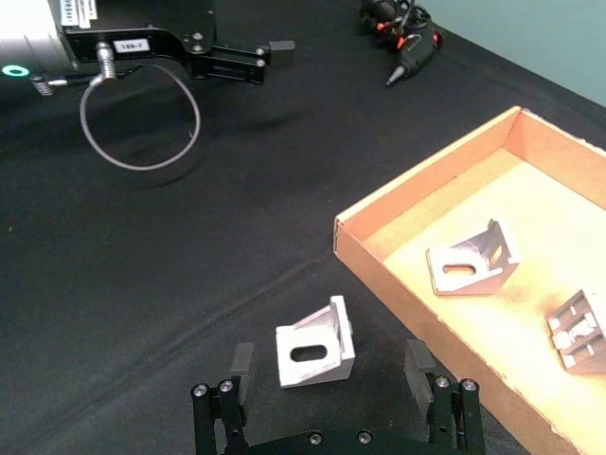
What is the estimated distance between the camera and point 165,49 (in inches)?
10.03

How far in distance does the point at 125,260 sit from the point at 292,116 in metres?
0.205

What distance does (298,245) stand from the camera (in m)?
0.274

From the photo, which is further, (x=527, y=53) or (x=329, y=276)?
(x=527, y=53)

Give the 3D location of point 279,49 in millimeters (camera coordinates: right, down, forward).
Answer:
(-16, -125, 260)

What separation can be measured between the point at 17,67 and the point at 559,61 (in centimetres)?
65.7

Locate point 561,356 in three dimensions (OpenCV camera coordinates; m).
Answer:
(0.155, 0.077, 0.221)

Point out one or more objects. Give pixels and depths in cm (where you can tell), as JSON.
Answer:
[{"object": "angle iron", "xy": [314, 344], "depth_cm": 22.1}, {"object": "box", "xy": [379, 261]}]

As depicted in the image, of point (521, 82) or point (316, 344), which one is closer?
point (316, 344)

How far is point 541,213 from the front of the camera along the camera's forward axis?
0.289m

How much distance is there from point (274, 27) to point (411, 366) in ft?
1.539

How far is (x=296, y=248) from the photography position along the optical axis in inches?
10.74

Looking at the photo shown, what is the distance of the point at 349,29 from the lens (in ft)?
1.570

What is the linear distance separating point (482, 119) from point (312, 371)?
299 millimetres

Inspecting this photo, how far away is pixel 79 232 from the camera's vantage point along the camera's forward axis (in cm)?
28.2

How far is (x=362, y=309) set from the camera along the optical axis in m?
0.243

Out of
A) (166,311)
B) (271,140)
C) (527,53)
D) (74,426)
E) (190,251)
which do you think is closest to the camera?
(74,426)

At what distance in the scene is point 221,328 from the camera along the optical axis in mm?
236
